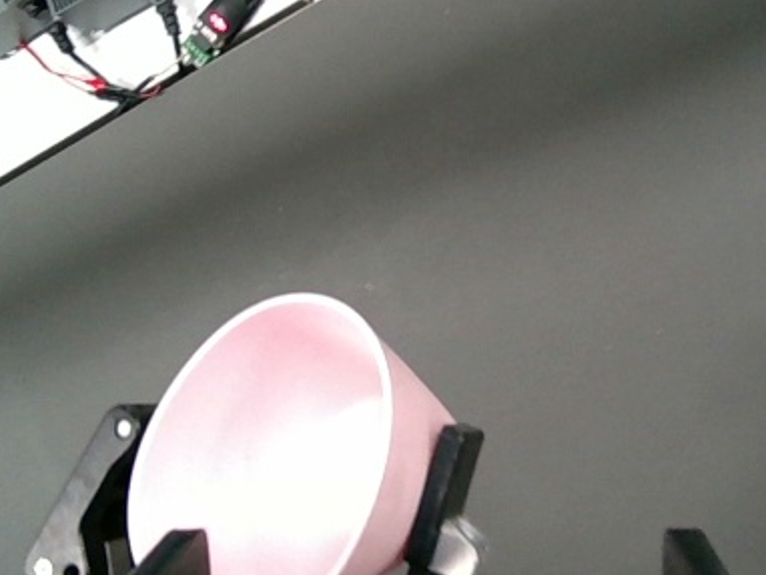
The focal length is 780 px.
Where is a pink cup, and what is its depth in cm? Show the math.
Pixel: (291, 439)
Edge pixels: (181, 372), (381, 572)
Apparent size = sqrt((381 - 181)**2 + (572 - 372)**2) = 283 px
True size ~ 7.4 cm
Depth = focal length * true size / apparent size = 780 * 7.4 / 283 = 20.4 cm
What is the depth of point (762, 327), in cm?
59.4
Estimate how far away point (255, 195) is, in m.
0.70
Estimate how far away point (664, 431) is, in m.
0.62
